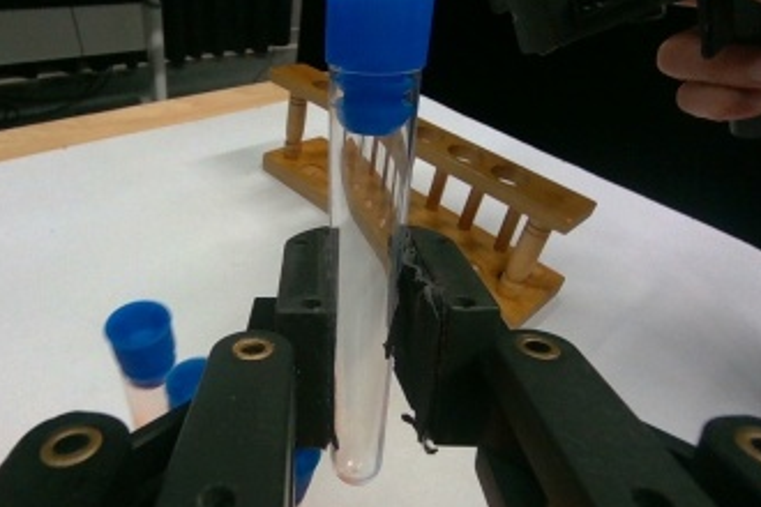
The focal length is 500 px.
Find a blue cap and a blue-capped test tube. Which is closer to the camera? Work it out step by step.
Blue cap: pixel (139, 321), depth ≈ 12.8 cm
Blue-capped test tube: pixel (377, 21), depth ≈ 5.8 cm
Comparison: 5.8 < 12.8
Answer: blue-capped test tube
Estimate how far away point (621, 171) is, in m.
0.89
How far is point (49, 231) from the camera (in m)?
0.33
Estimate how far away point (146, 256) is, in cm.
32.1
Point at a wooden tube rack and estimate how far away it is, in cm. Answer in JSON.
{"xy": [547, 208], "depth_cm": 26.0}
